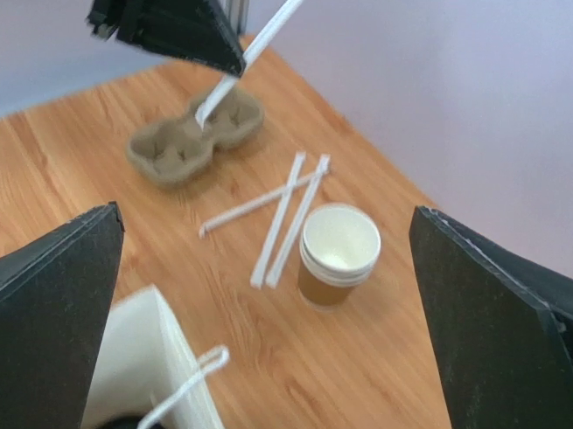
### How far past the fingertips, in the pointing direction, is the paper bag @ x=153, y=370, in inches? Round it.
3 in along the approach axis.

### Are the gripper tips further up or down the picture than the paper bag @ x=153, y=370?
The gripper tips are further up in the picture.

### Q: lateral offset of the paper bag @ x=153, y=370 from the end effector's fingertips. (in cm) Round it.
Best guess: 9 cm left.

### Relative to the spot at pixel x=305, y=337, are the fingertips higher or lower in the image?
In the image, the fingertips appear higher than the spot at pixel x=305, y=337.

